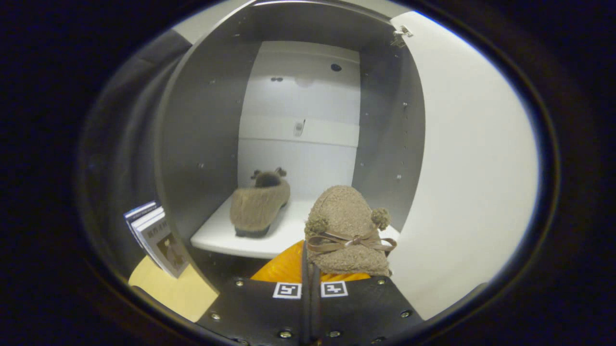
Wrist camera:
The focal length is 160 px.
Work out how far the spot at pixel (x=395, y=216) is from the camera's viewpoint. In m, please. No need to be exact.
I'd say 0.26 m.

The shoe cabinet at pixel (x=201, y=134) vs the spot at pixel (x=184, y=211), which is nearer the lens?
Going with the spot at pixel (x=184, y=211).

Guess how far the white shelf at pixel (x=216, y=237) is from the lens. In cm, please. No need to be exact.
17 cm or so.

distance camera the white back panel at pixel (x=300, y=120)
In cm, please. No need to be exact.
40 cm or so.

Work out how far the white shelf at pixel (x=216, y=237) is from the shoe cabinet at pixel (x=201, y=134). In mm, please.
Approximately 173 mm.

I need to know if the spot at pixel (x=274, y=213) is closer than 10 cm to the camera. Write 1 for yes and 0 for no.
0

